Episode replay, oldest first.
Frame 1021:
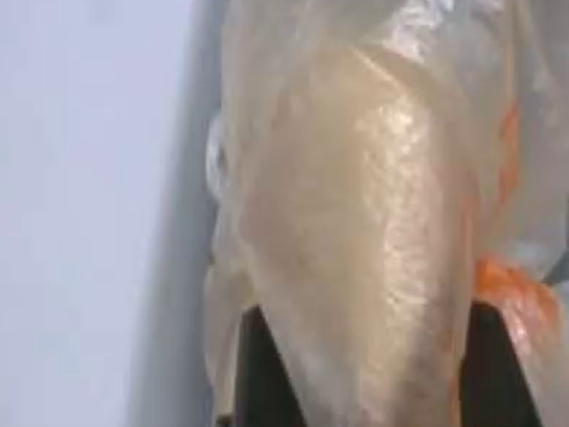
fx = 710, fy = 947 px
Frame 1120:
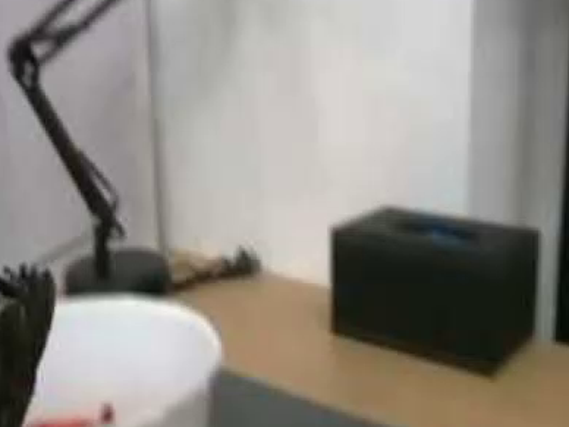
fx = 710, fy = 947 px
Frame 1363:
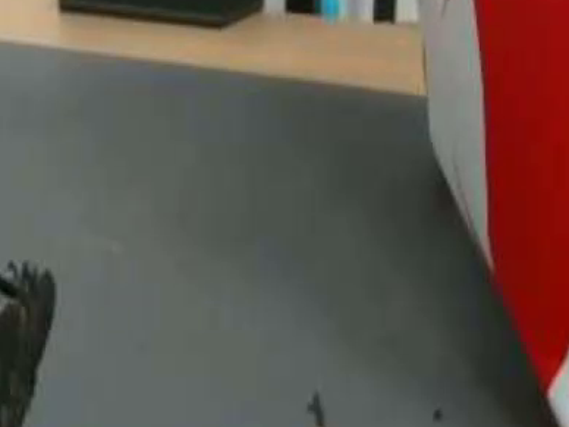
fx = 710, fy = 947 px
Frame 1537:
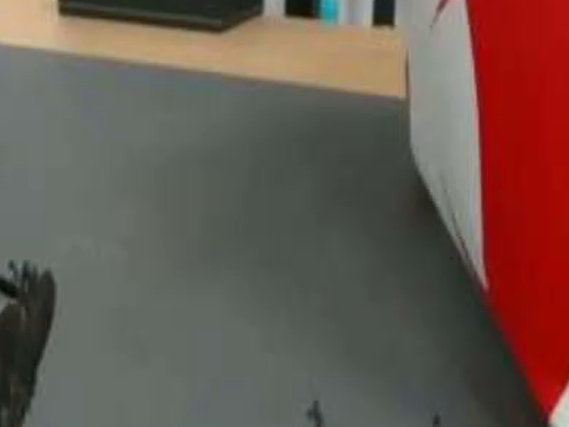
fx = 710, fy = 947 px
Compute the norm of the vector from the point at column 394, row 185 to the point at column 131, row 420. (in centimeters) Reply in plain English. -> From the point at column 394, row 185 to the point at column 131, row 420 it is 22.8 cm.
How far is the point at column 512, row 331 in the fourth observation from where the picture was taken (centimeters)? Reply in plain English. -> Measured from the camera, the point at column 512, row 331 in the fourth observation is 23.6 cm away.
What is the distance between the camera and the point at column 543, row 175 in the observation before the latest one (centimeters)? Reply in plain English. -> The point at column 543, row 175 in the observation before the latest one sits 21.1 cm from the camera.
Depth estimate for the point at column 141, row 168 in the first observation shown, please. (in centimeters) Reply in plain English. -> By my estimate, the point at column 141, row 168 in the first observation shown is 68.2 cm from the camera.
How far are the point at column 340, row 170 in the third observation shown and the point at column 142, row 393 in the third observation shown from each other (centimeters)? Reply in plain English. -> From the point at column 340, row 170 in the third observation shown to the point at column 142, row 393 in the third observation shown it is 21.7 cm.
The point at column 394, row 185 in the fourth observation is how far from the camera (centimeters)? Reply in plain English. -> The range from the camera to the point at column 394, row 185 in the fourth observation is 43.4 cm.
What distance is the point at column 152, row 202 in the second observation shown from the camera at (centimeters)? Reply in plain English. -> By my estimate, the point at column 152, row 202 in the second observation shown is 114.0 cm from the camera.
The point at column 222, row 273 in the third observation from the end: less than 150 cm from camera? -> Yes.
